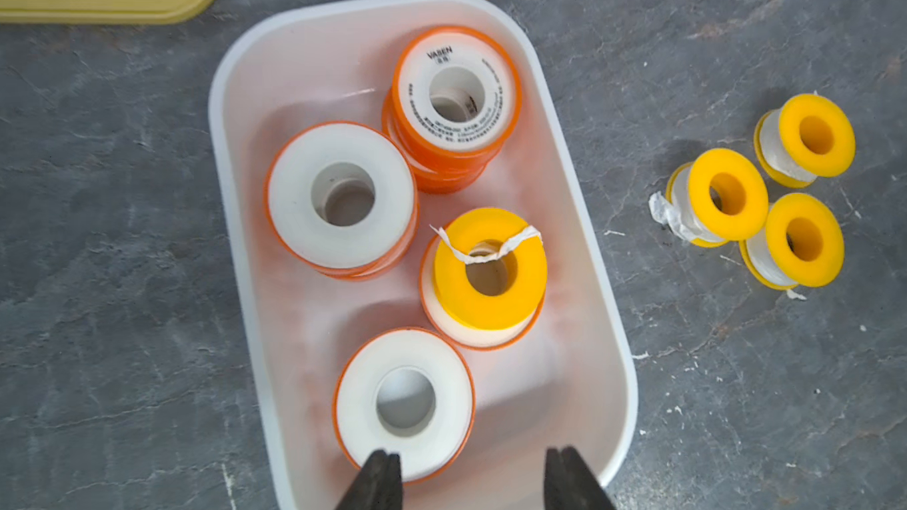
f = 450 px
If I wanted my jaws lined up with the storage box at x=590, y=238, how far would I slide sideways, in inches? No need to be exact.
Lining my fingers up with the storage box at x=590, y=238 takes a sideways move of 2 inches right.

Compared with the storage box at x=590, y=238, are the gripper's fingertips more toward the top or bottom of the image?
The gripper's fingertips are nearer the bottom of the image than the storage box at x=590, y=238.

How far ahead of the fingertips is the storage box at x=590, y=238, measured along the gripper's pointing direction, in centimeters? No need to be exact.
The forward offset of the storage box at x=590, y=238 from the gripper's fingertips along the gripper's pointing direction is 13 centimeters.

